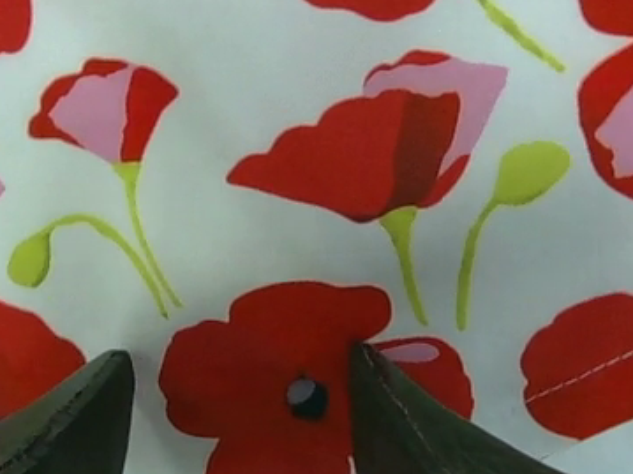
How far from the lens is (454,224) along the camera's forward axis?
13.3 centimetres

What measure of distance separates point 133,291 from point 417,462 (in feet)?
0.262

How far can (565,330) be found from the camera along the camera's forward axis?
0.447 ft

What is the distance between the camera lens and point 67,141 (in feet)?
0.448

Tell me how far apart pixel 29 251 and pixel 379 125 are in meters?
0.077

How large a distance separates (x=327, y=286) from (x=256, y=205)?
0.021m

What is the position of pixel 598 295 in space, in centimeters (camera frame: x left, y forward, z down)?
(-5.2, 13.3, 1.1)

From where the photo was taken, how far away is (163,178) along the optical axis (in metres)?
0.136

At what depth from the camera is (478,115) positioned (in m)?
0.126

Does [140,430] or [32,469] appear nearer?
[32,469]

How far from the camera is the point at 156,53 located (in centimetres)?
12.9

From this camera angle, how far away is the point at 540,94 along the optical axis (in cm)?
12.4

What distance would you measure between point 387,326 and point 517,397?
3.0 cm

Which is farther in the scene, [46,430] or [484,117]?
[484,117]

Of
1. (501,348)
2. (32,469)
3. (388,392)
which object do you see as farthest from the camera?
(501,348)

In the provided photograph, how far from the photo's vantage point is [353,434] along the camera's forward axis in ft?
0.449

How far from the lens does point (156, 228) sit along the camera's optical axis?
0.457 feet

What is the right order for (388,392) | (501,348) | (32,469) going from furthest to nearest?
(501,348) → (388,392) → (32,469)

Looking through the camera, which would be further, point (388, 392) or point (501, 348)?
point (501, 348)

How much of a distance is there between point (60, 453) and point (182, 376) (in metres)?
0.057

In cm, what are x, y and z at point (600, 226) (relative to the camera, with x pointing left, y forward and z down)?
(-5.1, 13.0, -0.2)

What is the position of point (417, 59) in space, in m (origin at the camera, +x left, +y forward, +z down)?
(-0.017, 0.125, -0.031)

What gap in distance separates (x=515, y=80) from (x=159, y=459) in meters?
0.108
